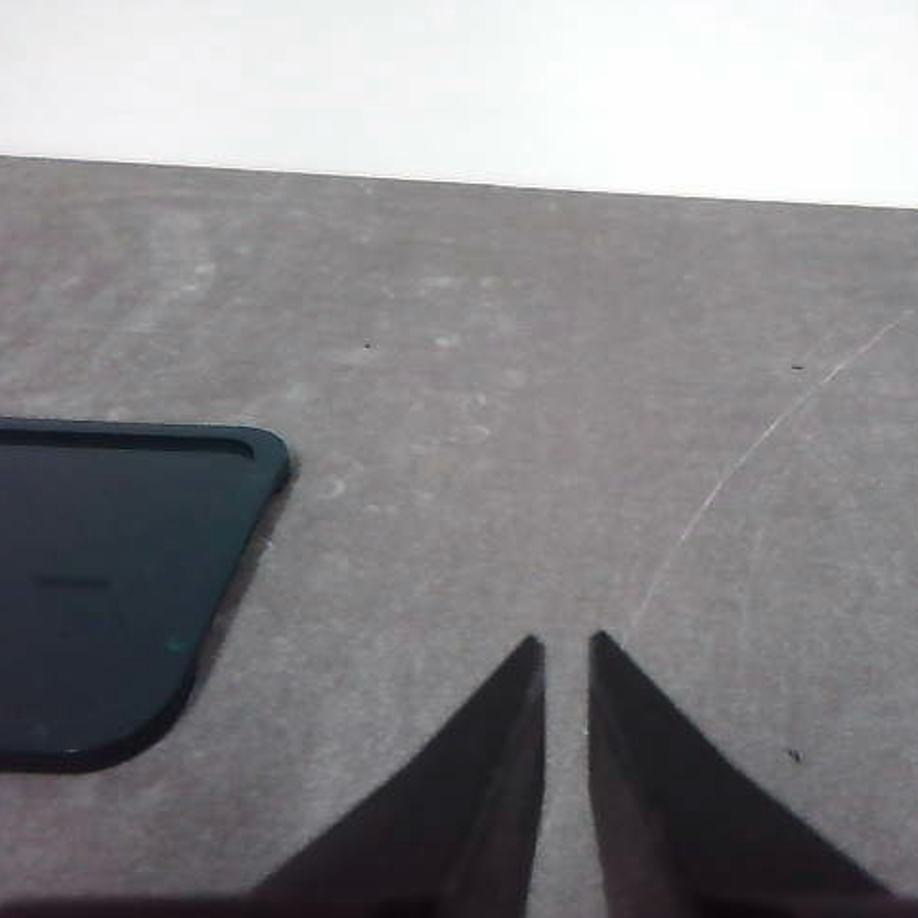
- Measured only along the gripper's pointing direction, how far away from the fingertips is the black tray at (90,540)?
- 170 mm
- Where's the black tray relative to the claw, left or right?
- Left
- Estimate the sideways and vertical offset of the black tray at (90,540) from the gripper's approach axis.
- Left by 166 mm and down by 66 mm
